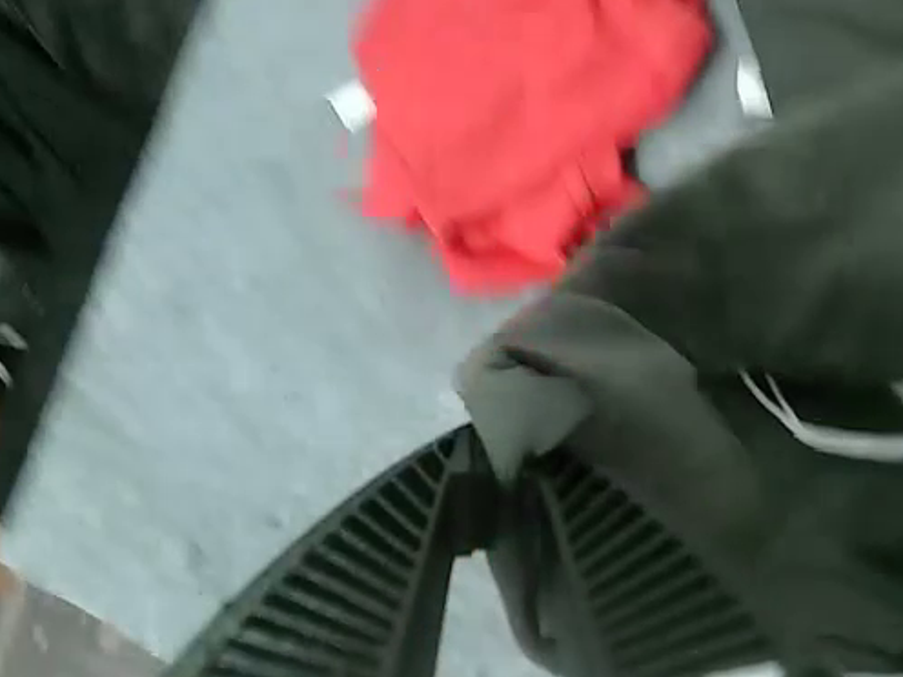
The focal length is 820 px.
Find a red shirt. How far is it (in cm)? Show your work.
Location: (514, 86)
Opposite edges: (361, 81), (675, 105)
Size in pixels = sqrt((675 - 361)**2 + (105 - 81)**2) = 315 px
Physical size ~ 13.6 cm
Distance = focal length * physical size / size in pixels = 820 * 13.6 / 315 = 35.4 cm
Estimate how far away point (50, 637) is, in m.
1.252
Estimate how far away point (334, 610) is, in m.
0.089
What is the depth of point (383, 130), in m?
0.342
